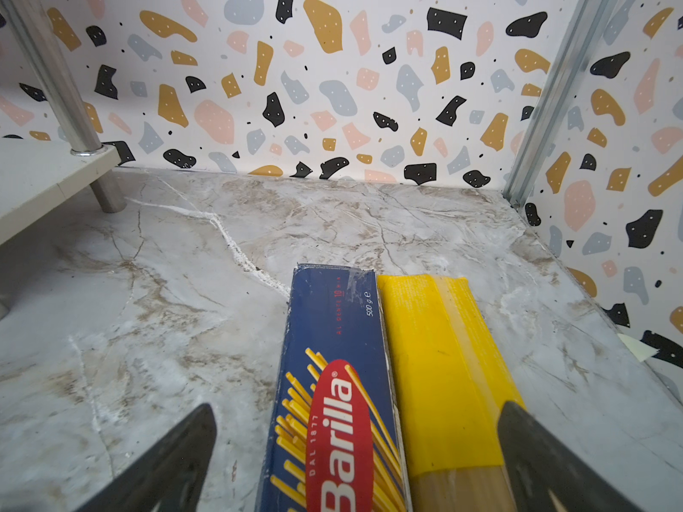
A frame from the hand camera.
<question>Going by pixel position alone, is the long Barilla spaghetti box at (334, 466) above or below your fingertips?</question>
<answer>below</answer>
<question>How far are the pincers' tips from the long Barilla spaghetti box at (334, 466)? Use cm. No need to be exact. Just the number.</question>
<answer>6</answer>
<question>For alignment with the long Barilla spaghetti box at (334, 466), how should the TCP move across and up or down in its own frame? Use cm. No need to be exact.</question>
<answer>1 left, 6 down</answer>
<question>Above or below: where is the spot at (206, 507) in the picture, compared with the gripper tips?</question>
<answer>below</answer>
